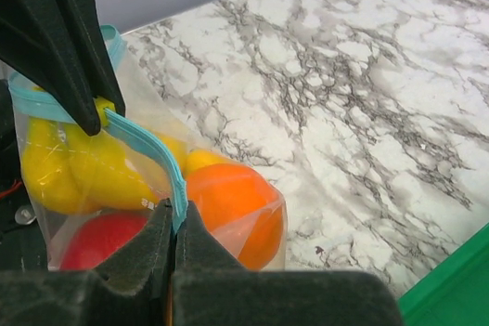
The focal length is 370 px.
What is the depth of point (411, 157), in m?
0.44
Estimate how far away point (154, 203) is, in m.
0.18
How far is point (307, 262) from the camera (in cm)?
37.6
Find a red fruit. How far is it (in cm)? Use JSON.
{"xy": [102, 235], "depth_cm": 19.2}
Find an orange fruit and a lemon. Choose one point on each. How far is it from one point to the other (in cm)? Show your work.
Orange fruit: at (227, 191), depth ≈ 19.9 cm
Lemon: at (48, 181), depth ≈ 18.4 cm
Offset in the image plane ≈ 9.2 cm
Depth offset = 19.9 - 18.4 = 1.5 cm
Total distance = sqrt(offset in the image plane^2 + depth offset^2) = sqrt(9.2^2 + 1.5^2) = 9.3 cm
